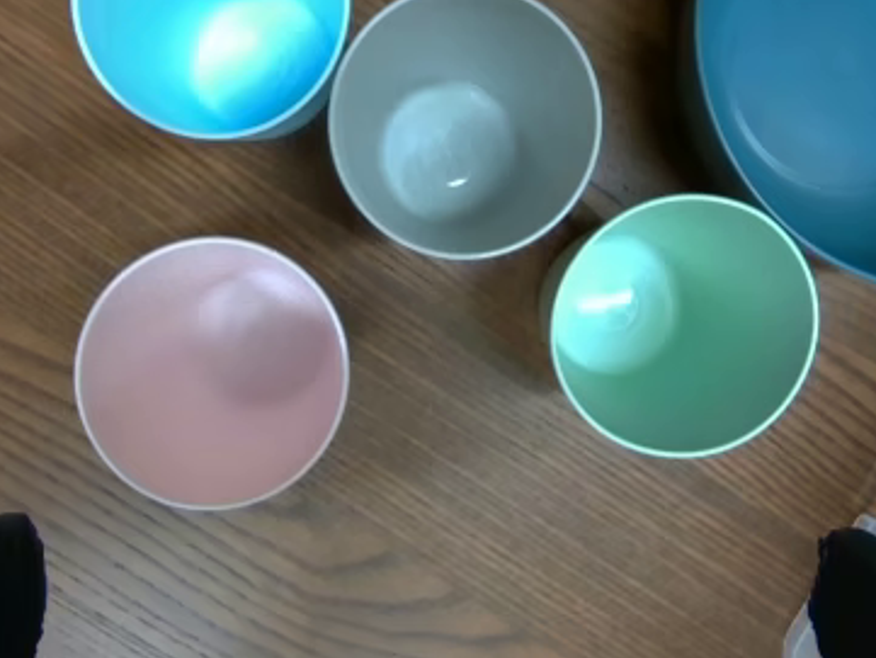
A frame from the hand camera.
Is the right half of the image free of the pink cup at 214,367?
yes
Approaching the pink cup at 214,367 to sweep it apart from the green cup at 683,307: come at it from the right or left, in camera terms?
right
Where should a robot be, right or left of the green cup at 683,307, to push it away from the side edge of the picture it's nearest?
right
